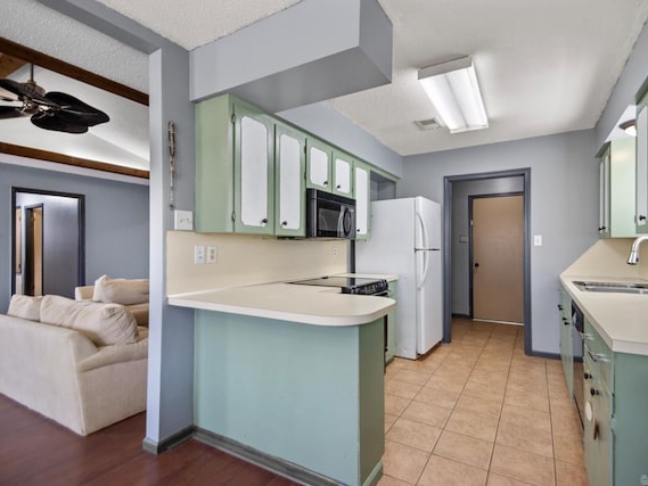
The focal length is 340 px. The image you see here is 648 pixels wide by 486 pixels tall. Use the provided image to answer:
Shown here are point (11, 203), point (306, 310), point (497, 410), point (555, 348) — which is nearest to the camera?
point (306, 310)

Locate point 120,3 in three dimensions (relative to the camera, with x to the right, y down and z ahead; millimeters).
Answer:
(-981, -1153, 1672)

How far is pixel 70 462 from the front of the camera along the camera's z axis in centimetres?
187

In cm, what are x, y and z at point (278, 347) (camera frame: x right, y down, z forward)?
(-24, 55, 179)

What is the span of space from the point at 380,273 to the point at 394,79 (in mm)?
1972

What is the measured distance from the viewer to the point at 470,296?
213 inches

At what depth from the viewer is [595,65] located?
2.20 m

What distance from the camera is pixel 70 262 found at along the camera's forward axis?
575 centimetres

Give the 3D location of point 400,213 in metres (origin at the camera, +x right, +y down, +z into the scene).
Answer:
(0.81, -0.31, 3.58)

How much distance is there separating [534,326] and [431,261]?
1312 mm

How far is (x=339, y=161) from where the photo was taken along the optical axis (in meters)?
3.20

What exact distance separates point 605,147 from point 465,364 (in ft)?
7.79

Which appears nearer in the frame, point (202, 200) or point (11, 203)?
point (202, 200)

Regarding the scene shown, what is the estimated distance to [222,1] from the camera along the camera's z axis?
65.7 inches

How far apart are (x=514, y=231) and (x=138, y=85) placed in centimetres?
506

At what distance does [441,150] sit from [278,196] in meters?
2.62

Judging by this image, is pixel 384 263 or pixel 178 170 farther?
pixel 384 263

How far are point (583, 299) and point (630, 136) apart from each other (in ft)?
5.81

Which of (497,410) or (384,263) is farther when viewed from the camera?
(384,263)

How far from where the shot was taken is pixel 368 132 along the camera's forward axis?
361cm

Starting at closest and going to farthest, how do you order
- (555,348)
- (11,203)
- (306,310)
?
(306,310) → (555,348) → (11,203)

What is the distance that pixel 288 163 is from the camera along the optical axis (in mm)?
2542

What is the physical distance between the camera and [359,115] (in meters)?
3.17
